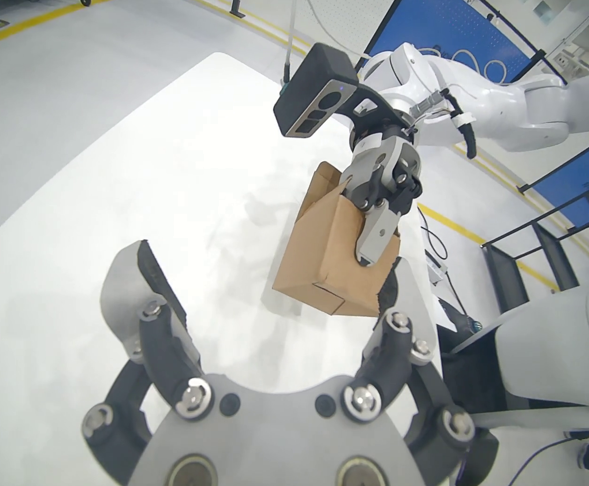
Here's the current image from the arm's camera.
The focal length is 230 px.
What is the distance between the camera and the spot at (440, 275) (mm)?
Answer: 1422
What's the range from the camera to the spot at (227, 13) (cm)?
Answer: 221.7
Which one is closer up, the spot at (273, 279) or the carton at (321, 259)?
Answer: carton at (321, 259)
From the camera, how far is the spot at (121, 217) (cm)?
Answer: 24.1
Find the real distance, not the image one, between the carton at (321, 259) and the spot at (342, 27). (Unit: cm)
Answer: 307.5
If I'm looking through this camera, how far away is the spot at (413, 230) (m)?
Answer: 0.516
